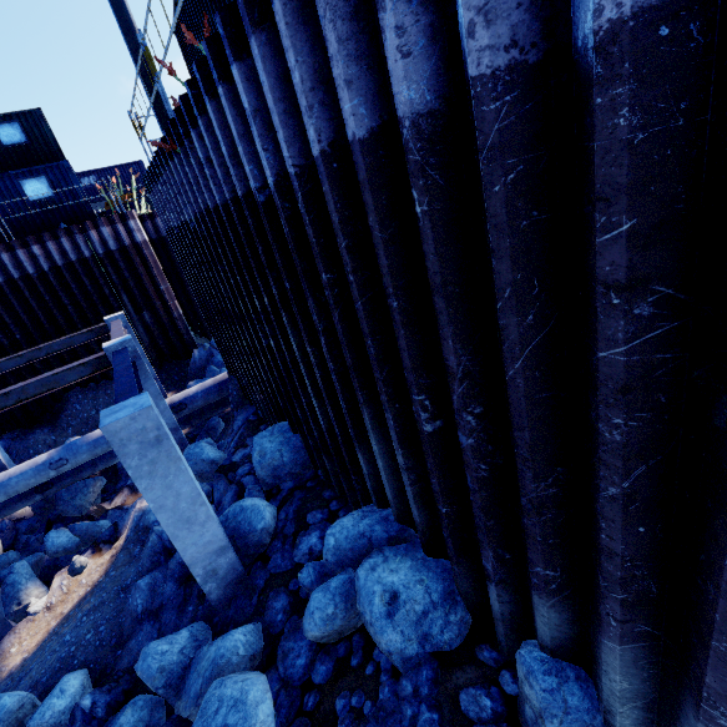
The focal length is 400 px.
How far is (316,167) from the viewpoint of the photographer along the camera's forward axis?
10.4 feet

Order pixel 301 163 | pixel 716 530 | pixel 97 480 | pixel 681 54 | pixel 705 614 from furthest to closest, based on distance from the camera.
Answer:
pixel 97 480 → pixel 301 163 → pixel 705 614 → pixel 716 530 → pixel 681 54

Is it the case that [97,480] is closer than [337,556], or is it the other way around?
[337,556]

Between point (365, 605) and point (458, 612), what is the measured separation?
95 cm

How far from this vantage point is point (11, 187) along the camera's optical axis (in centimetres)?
1620

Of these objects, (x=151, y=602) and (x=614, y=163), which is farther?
(x=151, y=602)

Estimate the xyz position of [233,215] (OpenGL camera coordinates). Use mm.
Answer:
(-1624, 1844, -4992)

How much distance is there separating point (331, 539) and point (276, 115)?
457cm

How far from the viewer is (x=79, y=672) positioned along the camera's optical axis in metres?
6.12

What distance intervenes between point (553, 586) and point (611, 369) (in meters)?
1.89

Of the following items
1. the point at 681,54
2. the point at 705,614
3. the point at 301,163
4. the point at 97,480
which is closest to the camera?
the point at 681,54

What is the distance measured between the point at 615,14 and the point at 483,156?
0.61 m

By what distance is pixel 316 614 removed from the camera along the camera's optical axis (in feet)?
14.8

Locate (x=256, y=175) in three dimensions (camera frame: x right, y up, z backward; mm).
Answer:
(-1070, 1864, -3985)

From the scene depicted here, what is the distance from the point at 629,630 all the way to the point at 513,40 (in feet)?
9.92

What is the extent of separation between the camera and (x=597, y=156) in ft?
4.57

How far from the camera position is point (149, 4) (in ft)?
17.2

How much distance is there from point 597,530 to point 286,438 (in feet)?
20.4

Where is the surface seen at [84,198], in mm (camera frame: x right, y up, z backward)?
(-11152, 6535, -15865)

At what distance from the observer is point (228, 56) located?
10.9 feet

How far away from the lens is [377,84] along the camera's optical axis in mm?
2256

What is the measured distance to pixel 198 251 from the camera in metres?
7.95
